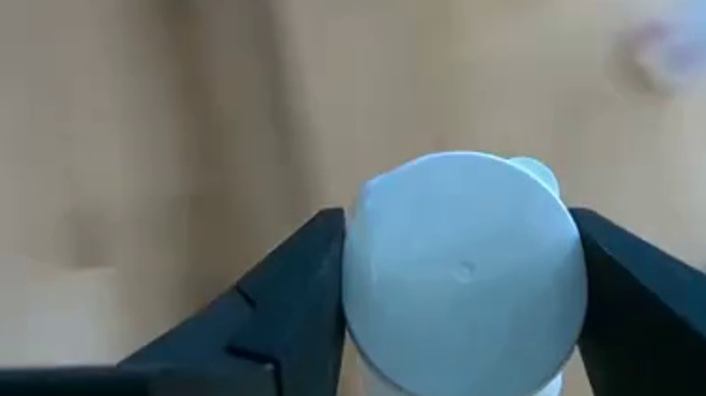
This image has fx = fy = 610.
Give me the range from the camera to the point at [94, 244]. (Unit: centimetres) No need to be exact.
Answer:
23 cm from the camera.
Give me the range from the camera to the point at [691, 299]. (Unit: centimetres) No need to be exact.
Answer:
7 cm from the camera.
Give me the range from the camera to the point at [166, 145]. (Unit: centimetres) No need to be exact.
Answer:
24 cm from the camera.
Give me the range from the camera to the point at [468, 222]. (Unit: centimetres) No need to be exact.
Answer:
9 cm from the camera.
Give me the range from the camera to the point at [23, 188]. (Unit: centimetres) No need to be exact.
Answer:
23 cm from the camera.
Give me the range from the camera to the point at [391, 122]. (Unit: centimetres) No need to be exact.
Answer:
21 cm from the camera.
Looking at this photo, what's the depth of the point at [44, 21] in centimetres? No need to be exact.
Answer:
I'd estimate 24 cm.
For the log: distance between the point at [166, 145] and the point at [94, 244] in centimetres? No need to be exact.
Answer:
About 4 cm, straight-line.
